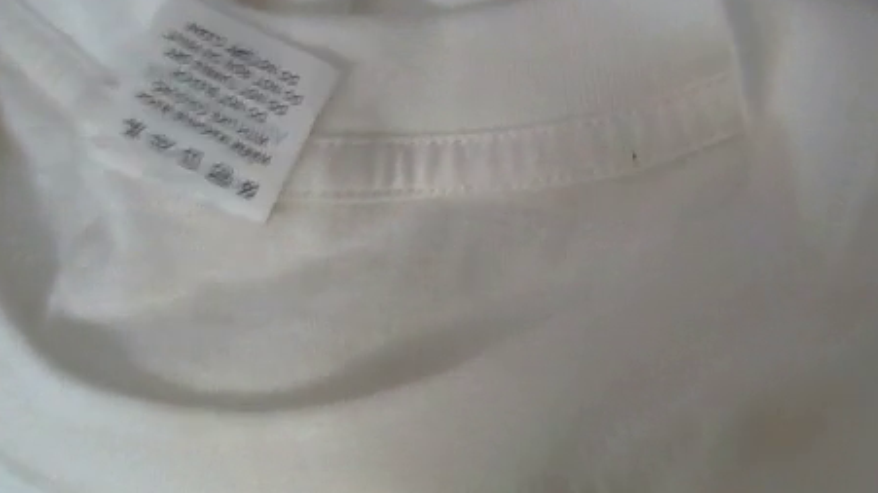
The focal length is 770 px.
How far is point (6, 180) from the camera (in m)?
0.13
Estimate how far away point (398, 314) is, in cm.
11.8
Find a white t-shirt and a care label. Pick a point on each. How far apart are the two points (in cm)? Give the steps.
White t-shirt: at (631, 254), depth ~ 11.5 cm
Care label: at (220, 102), depth ~ 11.9 cm
Difference across the image ~ 6.8 cm
Depth difference = 11.9 - 11.5 = 0.4 cm
Straight-line distance = sqrt(difference across the image**2 + depth difference**2) = sqrt(6.8**2 + 0.4**2) = 6.8 cm
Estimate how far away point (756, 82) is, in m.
0.11
